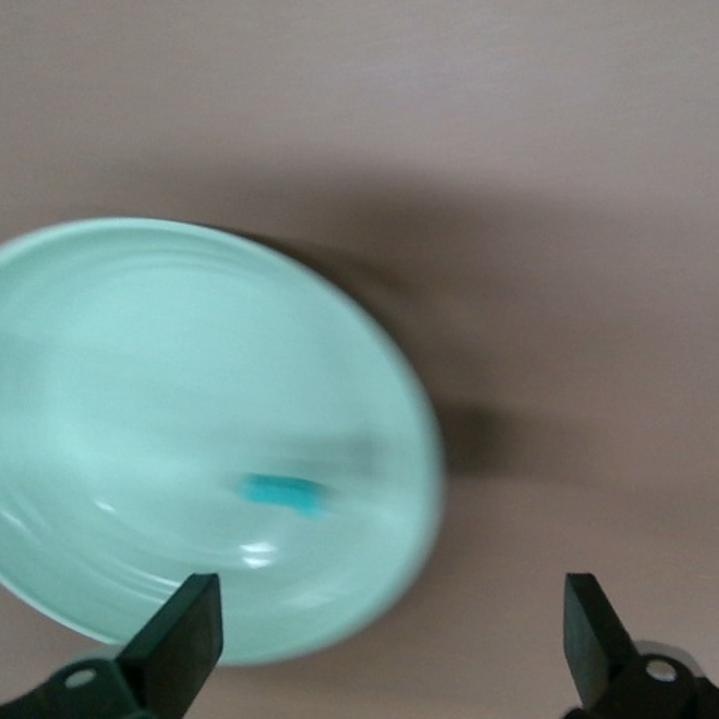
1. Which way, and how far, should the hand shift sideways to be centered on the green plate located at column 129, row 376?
left by 10.9 centimeters
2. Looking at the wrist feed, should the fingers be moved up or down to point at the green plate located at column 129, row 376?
up
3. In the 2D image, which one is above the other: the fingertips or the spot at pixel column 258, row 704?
the fingertips
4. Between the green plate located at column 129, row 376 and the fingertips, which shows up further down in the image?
the fingertips
